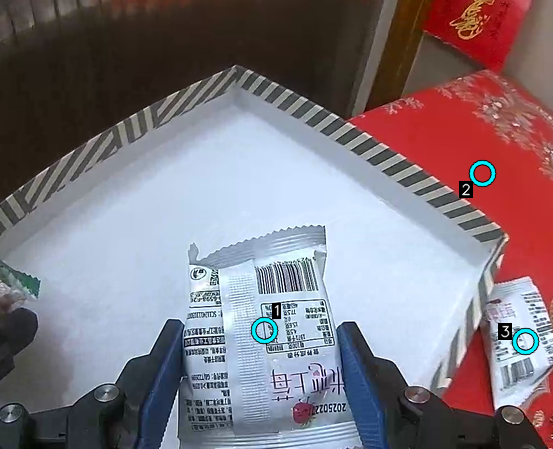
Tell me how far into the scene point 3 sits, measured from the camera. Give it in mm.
151 millimetres.
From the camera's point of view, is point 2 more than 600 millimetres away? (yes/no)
No.
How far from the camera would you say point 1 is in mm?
106 millimetres.
